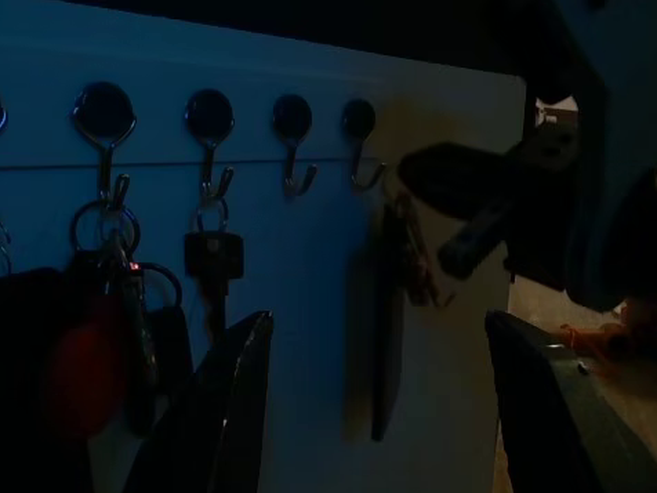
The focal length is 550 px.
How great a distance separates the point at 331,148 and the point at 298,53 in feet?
0.14

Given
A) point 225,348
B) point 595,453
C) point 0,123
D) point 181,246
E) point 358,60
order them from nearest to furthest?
point 595,453 → point 225,348 → point 0,123 → point 181,246 → point 358,60

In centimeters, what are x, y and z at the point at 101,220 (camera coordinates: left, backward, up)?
(6.6, -16.1, 0.8)

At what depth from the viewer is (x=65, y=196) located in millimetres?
152

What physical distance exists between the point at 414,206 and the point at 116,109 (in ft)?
0.51

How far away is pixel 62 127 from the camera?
148 mm

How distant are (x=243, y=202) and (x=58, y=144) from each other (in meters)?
0.07

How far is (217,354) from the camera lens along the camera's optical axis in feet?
0.30

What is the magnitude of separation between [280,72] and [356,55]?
49 mm

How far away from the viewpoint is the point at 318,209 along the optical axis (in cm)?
23.9

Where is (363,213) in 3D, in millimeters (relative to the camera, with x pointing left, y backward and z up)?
(-17, -260, 16)

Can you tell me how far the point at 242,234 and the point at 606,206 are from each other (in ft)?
0.42

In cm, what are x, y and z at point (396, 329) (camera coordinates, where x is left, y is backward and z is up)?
(-3.5, -27.4, -4.2)

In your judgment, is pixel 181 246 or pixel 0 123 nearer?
pixel 0 123

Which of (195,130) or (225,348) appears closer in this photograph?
(225,348)

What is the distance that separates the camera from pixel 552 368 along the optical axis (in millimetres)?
82

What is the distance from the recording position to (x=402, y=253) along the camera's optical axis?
0.26 meters

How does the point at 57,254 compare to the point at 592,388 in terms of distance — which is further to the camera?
the point at 57,254

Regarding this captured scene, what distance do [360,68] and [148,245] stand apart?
130mm

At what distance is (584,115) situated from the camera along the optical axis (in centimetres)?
16.1

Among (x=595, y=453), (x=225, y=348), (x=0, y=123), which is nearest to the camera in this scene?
(x=595, y=453)

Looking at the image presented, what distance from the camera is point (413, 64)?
0.27 metres

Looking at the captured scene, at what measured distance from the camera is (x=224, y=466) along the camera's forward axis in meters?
0.07
